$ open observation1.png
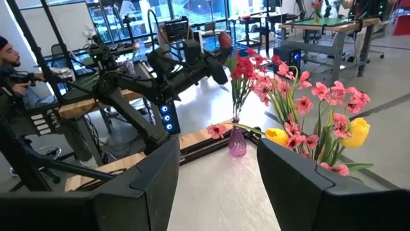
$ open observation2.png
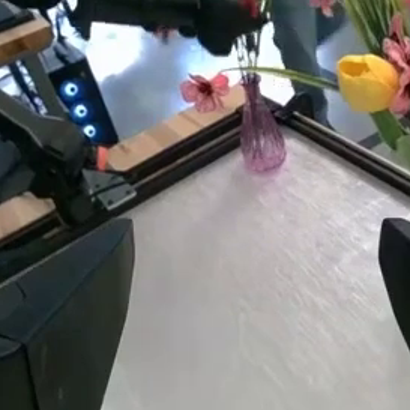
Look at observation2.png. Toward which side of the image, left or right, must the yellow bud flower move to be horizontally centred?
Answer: left
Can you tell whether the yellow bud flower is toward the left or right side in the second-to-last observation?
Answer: right
